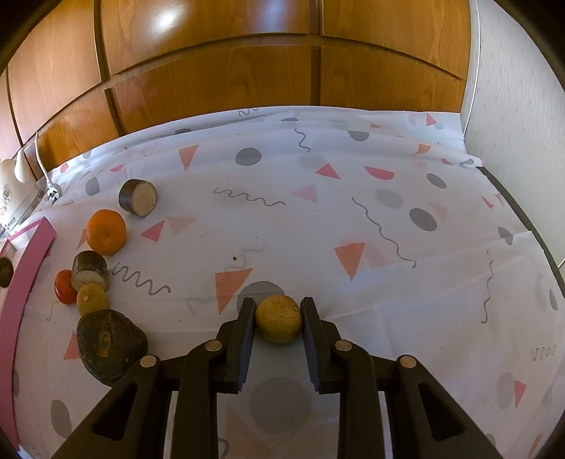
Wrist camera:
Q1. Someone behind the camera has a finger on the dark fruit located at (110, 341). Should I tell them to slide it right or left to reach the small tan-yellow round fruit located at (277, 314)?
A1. right

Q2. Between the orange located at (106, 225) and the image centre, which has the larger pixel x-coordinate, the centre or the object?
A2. the centre

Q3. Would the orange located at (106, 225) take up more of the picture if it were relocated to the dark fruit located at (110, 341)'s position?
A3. yes

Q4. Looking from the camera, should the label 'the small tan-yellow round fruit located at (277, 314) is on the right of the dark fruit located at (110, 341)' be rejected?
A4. no

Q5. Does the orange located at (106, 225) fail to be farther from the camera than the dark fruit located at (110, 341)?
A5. no

